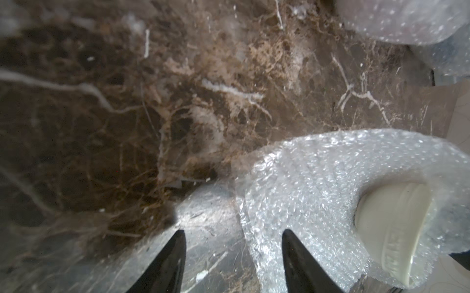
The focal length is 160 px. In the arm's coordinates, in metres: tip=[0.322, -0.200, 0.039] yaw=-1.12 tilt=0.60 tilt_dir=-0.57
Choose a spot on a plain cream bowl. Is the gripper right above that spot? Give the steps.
Plain cream bowl: at (392, 210)
Going straight down, the gripper lands at: (213, 214)
Error right in the picture ≈ 0.204 m
Error up in the picture ≈ -0.034 m (as if seen from straight overhead; perspective puts the point's pixel above the landing spot)
Picture right, in the arm's axes = (cos(yaw), sin(yaw)) = (cos(-1.12), sin(-1.12)) = (0.436, -0.900)
Picture up, in the arm's axes = (-sin(yaw), cos(yaw)) = (0.900, 0.436)
Move = error right × picture right + error up × picture up = 0.204 × (0.436, -0.900) + (-0.034) × (0.900, 0.436) = (0.058, -0.198) m
Target = tip + move = (0.322, -0.200) + (0.058, -0.198) = (0.380, -0.398) m
Length of the move = √(0.058² + (-0.198)²) = 0.206 m
Lined up (within 0.02 m)? 0.206 ≥ 0.02, so no
